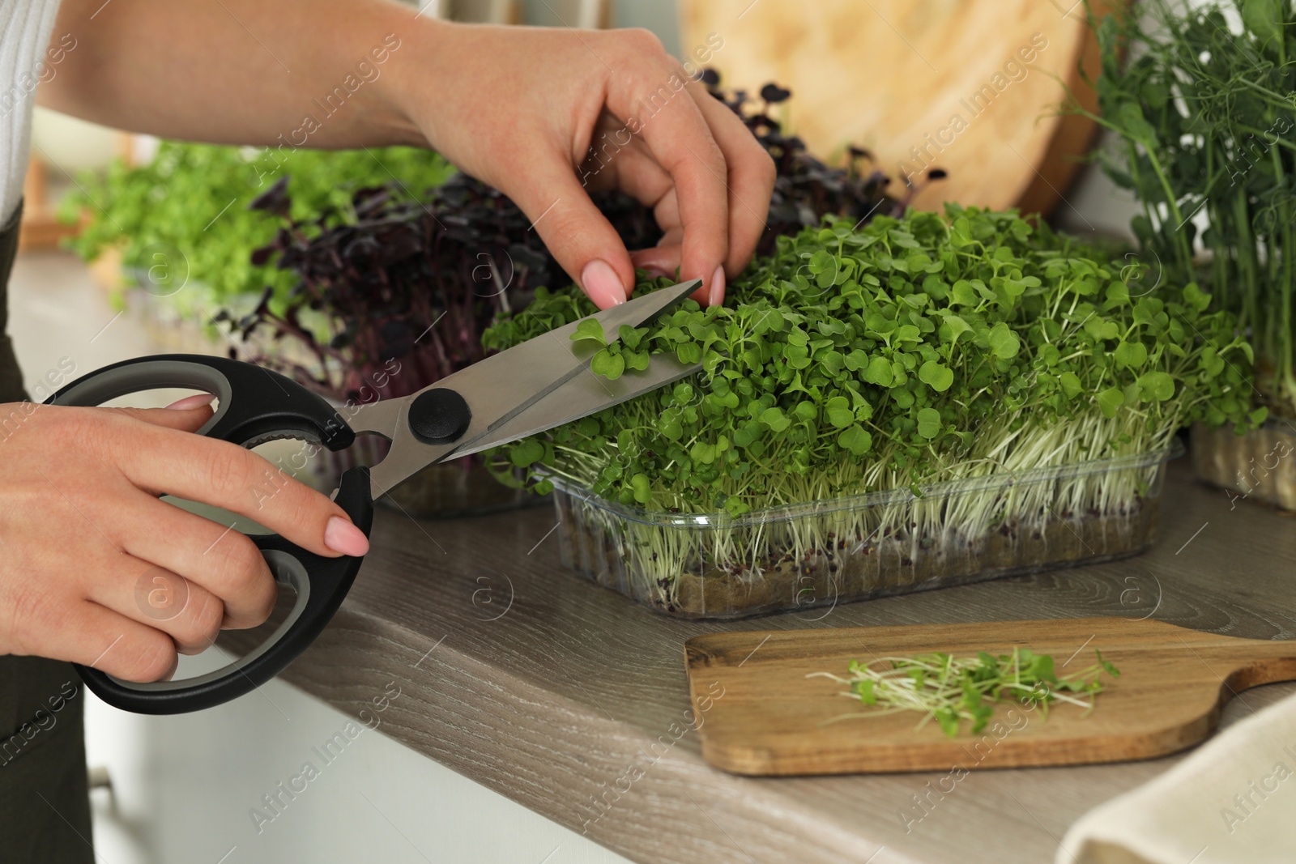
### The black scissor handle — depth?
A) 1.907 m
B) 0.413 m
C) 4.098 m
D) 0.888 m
B)

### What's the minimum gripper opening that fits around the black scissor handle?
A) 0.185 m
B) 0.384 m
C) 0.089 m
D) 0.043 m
C)

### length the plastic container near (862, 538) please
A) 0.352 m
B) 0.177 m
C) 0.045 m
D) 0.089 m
B)

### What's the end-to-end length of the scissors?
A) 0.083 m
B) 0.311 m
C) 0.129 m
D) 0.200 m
D)

